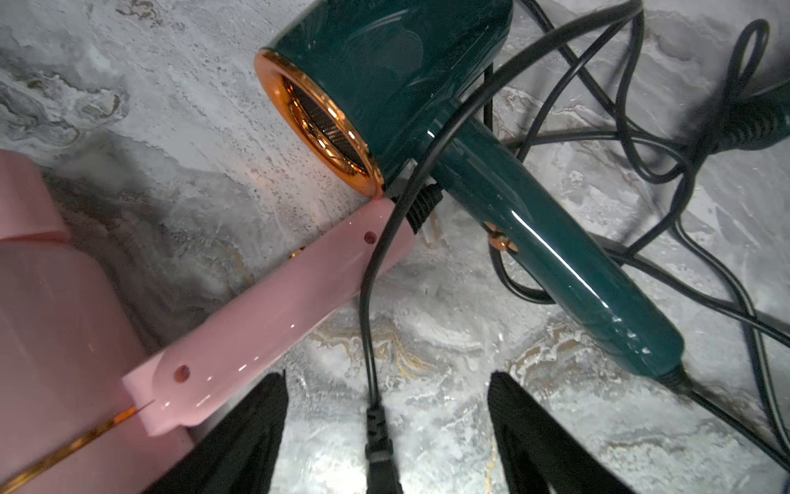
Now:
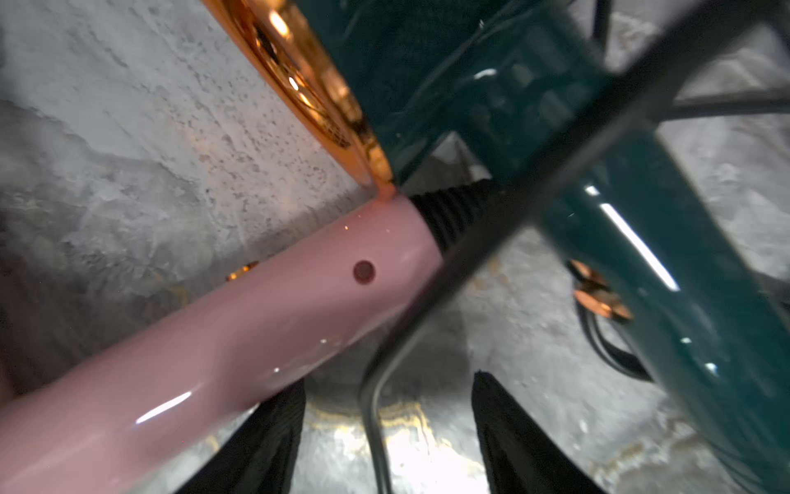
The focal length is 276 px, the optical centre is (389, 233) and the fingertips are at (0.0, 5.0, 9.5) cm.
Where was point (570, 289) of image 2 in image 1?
[486, 248]
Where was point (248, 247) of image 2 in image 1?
[281, 225]
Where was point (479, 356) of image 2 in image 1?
[431, 292]
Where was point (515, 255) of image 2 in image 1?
[451, 227]
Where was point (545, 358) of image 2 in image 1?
[473, 292]
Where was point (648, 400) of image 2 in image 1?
[540, 318]
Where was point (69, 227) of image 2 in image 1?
[163, 214]
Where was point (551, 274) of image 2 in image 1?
[474, 239]
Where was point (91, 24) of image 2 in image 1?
[185, 91]
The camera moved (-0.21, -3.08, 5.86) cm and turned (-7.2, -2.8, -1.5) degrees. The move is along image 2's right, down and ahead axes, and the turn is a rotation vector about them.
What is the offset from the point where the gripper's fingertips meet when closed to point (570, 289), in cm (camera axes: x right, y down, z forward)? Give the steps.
Same point in image 1: (486, 248)
Lens distortion: small
Corrected for the turn = (486, 248) rotated by (7.2, 2.8, 1.5) degrees = (502, 216)
Parallax in y = 216 − 289 = -73 px
Pixels from centre = 216 − 233 = -17 px
Depth = (focal length × move down − pixels from centre × move ahead) ÷ parallax = (276 × (-3.08) − (-17) × 5.86) ÷ (-73) = (-850.08 − (-99.62)) ÷ (-73) = -750.46 ÷ (-73) = 10.3 cm
Right of the camera ≈ 6.8 cm
Down from the camera ≈ 1.9 cm
From the fingertips = (right, down, depth) − fingertips = (6.8, 1.9, 10.3) − (0.0, 5.0, 9.5) = (6.8, -3.1, 0.8) cm
Is that point where the fingertips would close? no
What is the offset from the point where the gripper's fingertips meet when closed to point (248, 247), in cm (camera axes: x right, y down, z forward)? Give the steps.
Same point in image 1: (281, 225)
Lens distortion: small
Corrected for the turn = (281, 225) rotated by (7.2, 2.8, 1.5) degrees = (296, 188)
Parallax in y = 188 − 247 = -59 px
Pixels from centre = 188 − 233 = -45 px
Depth = (focal length × move down − pixels from centre × move ahead) ÷ parallax = (276 × (-3.08) − (-45) × 5.86) ÷ (-59) = (-850.08 − (-263.7)) ÷ (-59) = -586.38 ÷ (-59) = 9.9 cm
Right of the camera = (x − centre x) × depth ÷ focal length = (248 − 389) × 9.9 ÷ 276 = -5.1 cm
Down from the camera = (y − centre y) × depth ÷ focal length = (247 − 233) × 9.9 ÷ 276 = 0.5 cm
From the fingertips = (right, down, depth) − fingertips = (-5.1, 0.5, 9.9) − (0.0, 5.0, 9.5) = (-5.1, -4.5, 0.4) cm
Is that point where the fingertips would close? no
